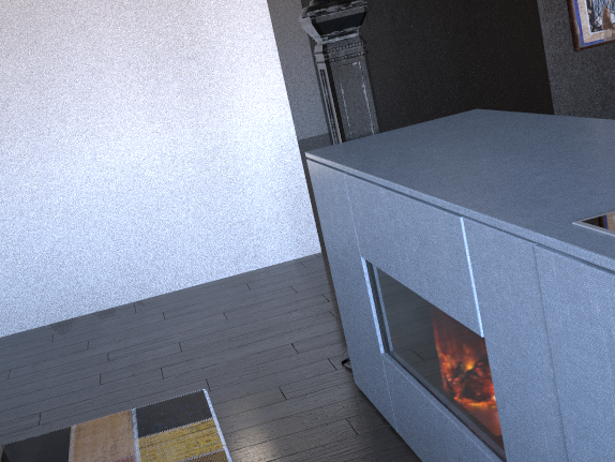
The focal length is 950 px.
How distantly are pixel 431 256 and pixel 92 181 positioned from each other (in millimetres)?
3345

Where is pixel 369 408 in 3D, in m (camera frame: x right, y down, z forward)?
(0.20, 0.58, 3.10)

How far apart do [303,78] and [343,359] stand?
26.0 ft

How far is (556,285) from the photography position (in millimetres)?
1480

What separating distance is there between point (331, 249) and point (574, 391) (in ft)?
5.41

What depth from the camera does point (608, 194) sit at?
5.42ft

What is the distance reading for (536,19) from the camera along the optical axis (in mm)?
5535

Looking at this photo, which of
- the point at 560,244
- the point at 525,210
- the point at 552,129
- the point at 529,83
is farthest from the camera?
the point at 529,83

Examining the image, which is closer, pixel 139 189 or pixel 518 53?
pixel 139 189

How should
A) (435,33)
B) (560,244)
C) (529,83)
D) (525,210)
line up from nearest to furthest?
1. (560,244)
2. (525,210)
3. (529,83)
4. (435,33)

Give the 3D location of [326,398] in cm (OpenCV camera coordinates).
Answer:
(6, 58, 327)

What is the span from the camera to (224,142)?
5208mm

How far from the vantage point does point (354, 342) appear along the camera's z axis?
10.3 ft

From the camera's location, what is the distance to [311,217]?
538cm

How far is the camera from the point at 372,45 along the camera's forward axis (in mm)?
8752

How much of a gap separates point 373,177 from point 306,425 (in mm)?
1050

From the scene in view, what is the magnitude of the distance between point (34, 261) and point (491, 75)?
125 inches

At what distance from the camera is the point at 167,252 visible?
206 inches

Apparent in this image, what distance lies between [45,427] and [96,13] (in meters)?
2.34

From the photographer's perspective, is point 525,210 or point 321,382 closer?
point 525,210

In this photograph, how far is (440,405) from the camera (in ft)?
7.66

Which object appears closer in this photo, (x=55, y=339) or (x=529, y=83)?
(x=55, y=339)

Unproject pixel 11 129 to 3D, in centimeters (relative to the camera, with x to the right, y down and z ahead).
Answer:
(-155, -53, 495)
